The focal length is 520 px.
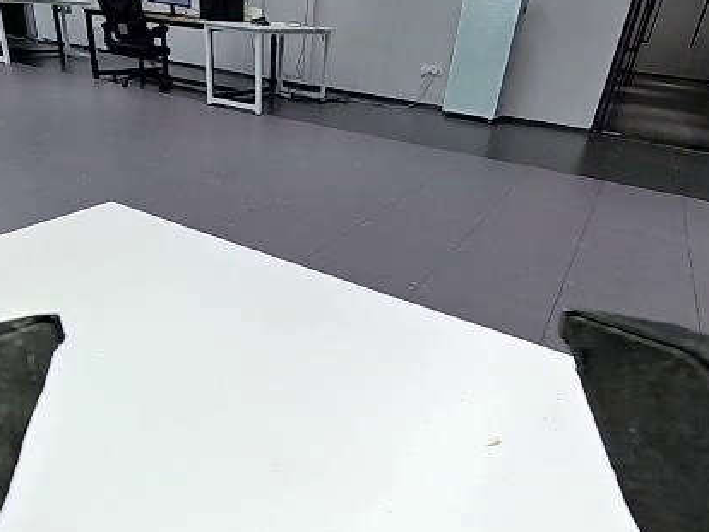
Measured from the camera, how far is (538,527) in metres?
0.266

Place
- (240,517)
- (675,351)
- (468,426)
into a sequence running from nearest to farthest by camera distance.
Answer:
1. (675,351)
2. (240,517)
3. (468,426)

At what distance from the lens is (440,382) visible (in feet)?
1.211

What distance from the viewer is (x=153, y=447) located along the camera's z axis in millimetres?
289

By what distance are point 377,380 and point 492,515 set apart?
0.122 m

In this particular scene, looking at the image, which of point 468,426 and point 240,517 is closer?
point 240,517

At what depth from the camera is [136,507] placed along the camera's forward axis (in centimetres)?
25.2

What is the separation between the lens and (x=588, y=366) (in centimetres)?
9.0

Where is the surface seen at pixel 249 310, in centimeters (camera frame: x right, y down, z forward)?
(-9.0, 3.8, 43.4)

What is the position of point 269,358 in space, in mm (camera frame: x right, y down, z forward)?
(-63, 68, 377)

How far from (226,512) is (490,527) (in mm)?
138

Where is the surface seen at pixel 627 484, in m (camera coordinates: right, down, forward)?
(0.042, 0.034, 0.079)

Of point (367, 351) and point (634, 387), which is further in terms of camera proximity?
point (367, 351)

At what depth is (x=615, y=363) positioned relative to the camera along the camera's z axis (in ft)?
0.269

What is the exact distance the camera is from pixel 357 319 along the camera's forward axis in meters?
0.437

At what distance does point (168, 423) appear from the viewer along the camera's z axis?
30.8 centimetres

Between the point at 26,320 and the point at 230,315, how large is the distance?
34.2cm

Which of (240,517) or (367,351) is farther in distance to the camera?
(367,351)

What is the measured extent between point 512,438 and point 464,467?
0.148ft

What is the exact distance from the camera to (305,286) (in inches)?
18.88

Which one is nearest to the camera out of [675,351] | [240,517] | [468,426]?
[675,351]

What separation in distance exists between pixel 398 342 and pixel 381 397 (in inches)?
2.77
